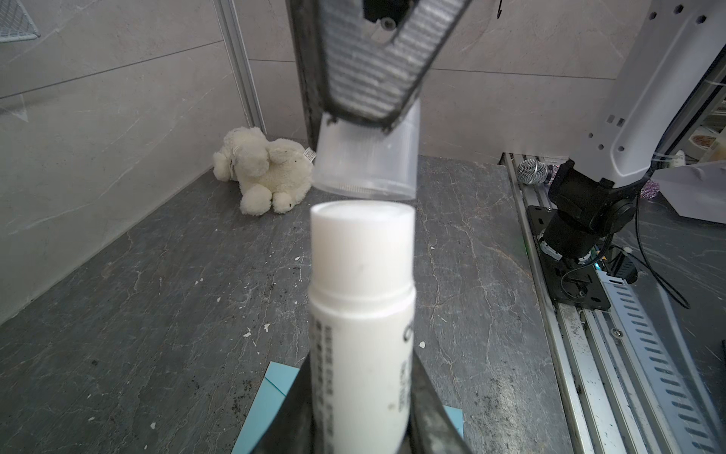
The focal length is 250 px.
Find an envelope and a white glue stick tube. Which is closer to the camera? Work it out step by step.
Envelope: at (281, 374), depth ≈ 29.3 cm
White glue stick tube: at (361, 292), depth ≈ 5.0 cm
Depths: 5.0 < 29.3
Answer: white glue stick tube
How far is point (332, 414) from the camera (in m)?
0.056
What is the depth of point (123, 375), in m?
0.296
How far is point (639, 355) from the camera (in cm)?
30.2
